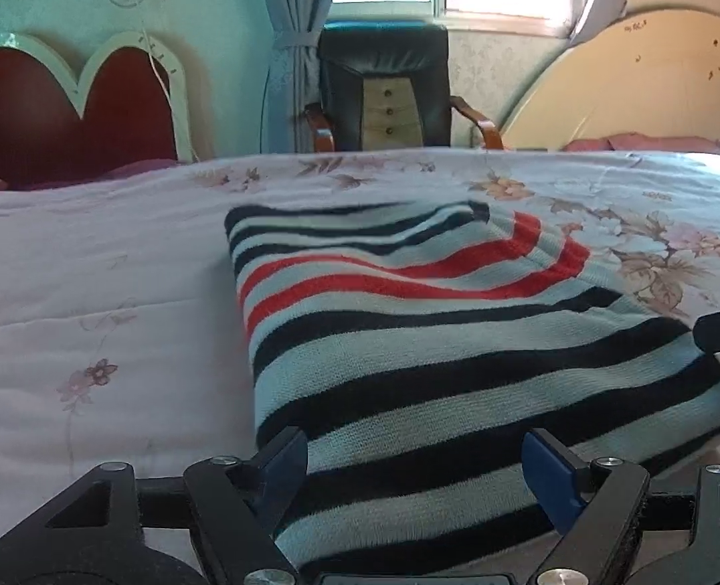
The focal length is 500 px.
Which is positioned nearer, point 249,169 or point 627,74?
point 249,169

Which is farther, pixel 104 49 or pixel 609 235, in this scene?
pixel 104 49

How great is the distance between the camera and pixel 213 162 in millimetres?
645

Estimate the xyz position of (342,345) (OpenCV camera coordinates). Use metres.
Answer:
(-0.009, 0.026, 0.250)

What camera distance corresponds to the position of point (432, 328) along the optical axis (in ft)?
0.85

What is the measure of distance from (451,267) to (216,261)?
0.22m

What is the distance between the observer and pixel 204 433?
10.92 inches

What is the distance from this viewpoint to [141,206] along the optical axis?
21.52 inches

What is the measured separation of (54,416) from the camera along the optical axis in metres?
0.28

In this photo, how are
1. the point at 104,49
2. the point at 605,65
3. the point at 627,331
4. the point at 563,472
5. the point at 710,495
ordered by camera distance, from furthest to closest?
1. the point at 605,65
2. the point at 104,49
3. the point at 627,331
4. the point at 563,472
5. the point at 710,495

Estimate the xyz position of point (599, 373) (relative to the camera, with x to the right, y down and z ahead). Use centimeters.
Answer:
(11.8, 4.0, 22.8)

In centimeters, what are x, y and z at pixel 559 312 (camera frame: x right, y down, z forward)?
(11.4, 1.1, 27.4)

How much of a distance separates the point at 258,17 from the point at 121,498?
1804 mm

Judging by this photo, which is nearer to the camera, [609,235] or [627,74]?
[609,235]

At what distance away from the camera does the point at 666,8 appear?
1598 millimetres

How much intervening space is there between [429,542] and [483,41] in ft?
6.27

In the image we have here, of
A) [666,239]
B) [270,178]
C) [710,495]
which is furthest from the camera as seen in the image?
[270,178]

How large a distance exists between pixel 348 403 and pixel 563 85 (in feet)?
6.37

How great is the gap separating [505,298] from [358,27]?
5.006ft

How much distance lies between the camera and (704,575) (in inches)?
2.04

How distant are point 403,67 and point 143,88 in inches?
35.54

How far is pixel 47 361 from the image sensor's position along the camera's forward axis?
32.6cm

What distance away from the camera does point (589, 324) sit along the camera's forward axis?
26.1cm
